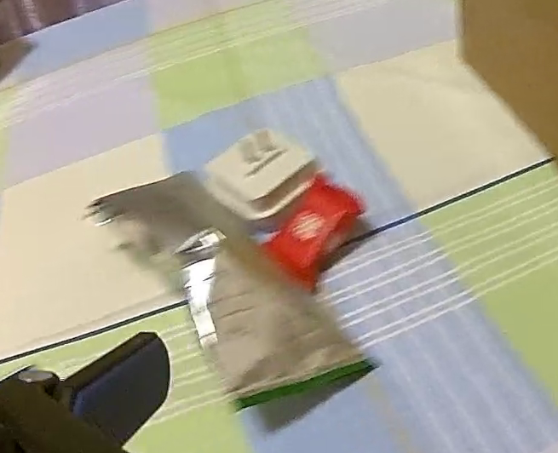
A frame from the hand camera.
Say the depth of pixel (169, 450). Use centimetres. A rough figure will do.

Approximately 31 cm.

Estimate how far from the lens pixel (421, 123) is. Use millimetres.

Around 451 mm.

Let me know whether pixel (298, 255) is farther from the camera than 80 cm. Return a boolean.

false

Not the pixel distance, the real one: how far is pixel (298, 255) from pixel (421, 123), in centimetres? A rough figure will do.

Just about 15 cm.

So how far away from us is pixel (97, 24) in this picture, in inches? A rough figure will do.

Looks like 26 in.

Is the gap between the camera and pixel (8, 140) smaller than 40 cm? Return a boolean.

false

